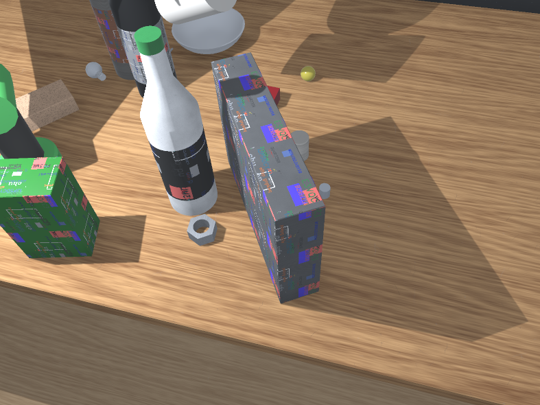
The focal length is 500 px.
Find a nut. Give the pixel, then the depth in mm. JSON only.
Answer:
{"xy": [199, 224], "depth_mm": 749}

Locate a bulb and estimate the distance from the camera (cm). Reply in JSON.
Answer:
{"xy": [95, 71], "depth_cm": 94.7}

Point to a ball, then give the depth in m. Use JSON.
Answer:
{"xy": [308, 73], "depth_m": 0.917}

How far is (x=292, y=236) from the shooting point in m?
0.547

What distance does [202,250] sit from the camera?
733 mm

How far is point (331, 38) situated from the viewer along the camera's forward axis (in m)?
1.010

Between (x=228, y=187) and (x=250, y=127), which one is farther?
(x=228, y=187)

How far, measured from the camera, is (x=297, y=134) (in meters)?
0.799

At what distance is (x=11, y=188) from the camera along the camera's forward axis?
62.1cm

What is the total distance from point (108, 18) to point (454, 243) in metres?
0.675

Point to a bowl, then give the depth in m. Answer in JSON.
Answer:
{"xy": [210, 32], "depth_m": 1.033}

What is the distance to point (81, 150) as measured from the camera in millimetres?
861

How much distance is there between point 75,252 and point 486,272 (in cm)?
58.8

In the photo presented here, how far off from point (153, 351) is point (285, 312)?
86.5 cm

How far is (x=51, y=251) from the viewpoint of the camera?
722mm

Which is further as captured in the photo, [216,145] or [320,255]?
[216,145]

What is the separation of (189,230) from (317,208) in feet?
0.896

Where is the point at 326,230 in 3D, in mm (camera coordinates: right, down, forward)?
(84, 43, 743)

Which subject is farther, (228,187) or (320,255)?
(228,187)

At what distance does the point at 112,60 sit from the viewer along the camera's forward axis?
37.01 inches

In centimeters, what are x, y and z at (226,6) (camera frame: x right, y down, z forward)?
(-5.9, -26.6, 67.5)
